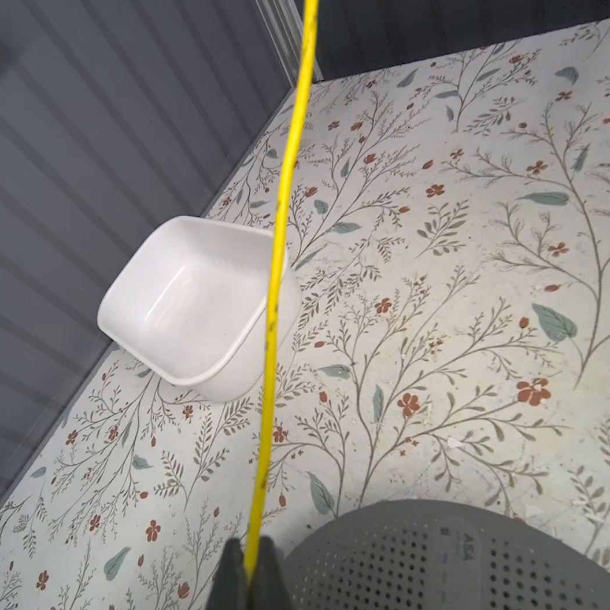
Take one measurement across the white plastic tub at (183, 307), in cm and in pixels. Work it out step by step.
Actual size ~ 18.0 cm
Edge pixels: (172, 383), (203, 218)
Apparent size = sqrt((203 - 172)**2 + (383 - 218)**2) = 168 px
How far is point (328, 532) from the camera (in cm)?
20.8
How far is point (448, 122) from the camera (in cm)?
41.4
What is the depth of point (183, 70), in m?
0.556
